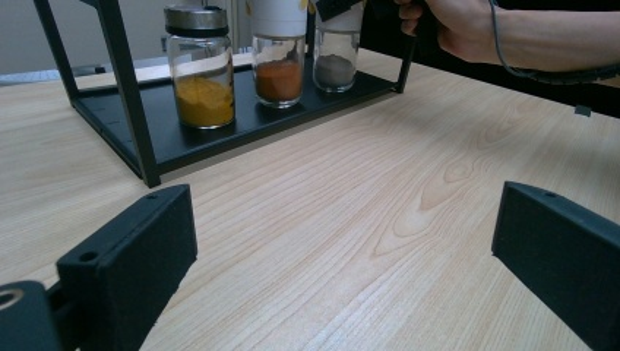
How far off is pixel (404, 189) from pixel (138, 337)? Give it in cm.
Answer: around 26.2 centimeters
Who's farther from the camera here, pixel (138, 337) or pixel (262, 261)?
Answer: pixel (262, 261)
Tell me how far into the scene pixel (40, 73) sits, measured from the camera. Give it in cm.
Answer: around 143.5 centimeters
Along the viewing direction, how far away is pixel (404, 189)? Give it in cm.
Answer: around 29.5 centimeters
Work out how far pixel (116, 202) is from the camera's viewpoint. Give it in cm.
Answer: around 24.1 centimeters
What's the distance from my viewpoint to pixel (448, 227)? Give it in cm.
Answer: around 25.3 centimeters
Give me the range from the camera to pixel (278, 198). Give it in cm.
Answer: around 26.3 centimeters
